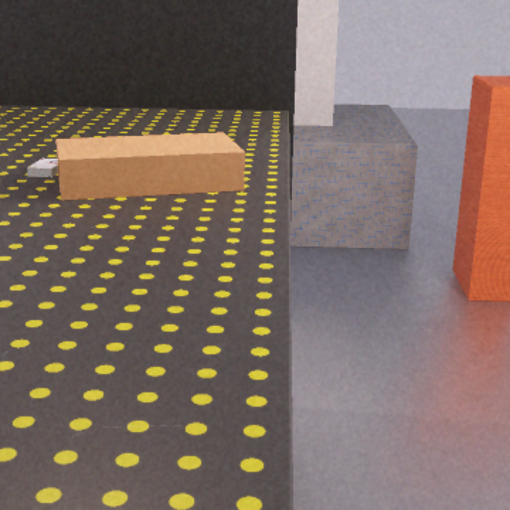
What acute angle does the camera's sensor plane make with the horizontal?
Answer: about 70 deg
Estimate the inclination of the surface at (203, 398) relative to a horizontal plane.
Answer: about 0 deg
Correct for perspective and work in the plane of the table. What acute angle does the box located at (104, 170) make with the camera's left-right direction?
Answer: about 15 deg
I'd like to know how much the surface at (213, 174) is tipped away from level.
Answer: about 90 deg
